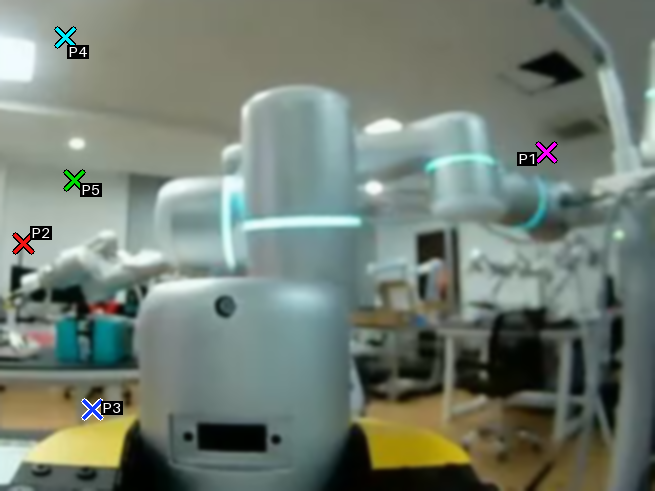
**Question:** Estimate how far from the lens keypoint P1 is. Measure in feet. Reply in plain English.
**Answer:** Measured from the camera, keypoint P1 is 16.0 feet away.

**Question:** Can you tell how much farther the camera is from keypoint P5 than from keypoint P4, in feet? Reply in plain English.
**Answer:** Behind keypoint P4, at a greater camera distance, sits keypoint P5, by 6.6 feet.

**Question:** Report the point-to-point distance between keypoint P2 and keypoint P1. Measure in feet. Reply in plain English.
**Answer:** Measured in 3D, the distance from keypoint P2 to keypoint P1 is 19.2 feet.

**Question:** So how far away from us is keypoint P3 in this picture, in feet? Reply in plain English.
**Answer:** The depth of keypoint P3 is 10.6 feet.

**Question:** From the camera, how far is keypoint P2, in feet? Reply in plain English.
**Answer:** Seen from the camera, keypoint P2 lies at a depth of 13.0 feet.

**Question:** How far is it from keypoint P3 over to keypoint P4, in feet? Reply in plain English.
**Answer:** Straight-line distance, keypoint P3 to keypoint P4: 9.5 feet.

